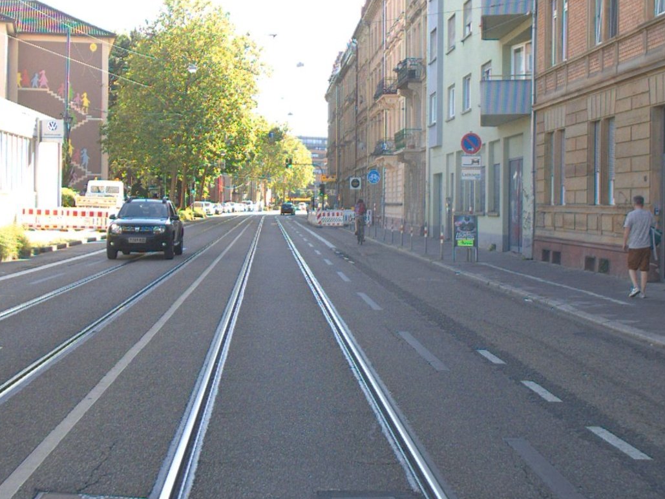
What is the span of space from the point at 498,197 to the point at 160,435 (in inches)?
1174

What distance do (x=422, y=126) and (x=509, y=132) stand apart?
18.6 m

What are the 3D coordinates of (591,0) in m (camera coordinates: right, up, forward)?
(6.19, 5.67, 25.02)

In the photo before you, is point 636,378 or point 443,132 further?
point 443,132

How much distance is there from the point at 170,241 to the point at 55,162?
33.6 metres

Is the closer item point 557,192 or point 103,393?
point 103,393

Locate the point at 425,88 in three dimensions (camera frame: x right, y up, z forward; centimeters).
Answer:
(458, 753, 5120)

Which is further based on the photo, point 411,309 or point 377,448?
point 411,309

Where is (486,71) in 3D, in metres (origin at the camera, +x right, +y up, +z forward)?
(5.52, 6.11, 37.51)

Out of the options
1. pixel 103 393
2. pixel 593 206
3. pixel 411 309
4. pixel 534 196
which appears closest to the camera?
pixel 103 393

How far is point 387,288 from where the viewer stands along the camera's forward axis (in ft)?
65.2

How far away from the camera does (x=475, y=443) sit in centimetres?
691

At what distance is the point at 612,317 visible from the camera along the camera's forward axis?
588 inches

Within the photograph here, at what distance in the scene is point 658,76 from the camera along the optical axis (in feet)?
67.8

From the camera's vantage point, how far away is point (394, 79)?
6426 centimetres

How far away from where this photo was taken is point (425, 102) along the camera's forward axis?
51184 millimetres

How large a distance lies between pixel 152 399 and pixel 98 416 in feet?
2.72

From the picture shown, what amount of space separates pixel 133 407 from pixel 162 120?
222 ft

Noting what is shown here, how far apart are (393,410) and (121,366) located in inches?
112

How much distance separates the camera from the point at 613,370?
10.4 meters

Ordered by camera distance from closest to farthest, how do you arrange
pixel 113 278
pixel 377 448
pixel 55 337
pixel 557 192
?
pixel 377 448, pixel 55 337, pixel 113 278, pixel 557 192

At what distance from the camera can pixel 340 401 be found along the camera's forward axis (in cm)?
831

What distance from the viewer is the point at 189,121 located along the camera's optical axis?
75051mm
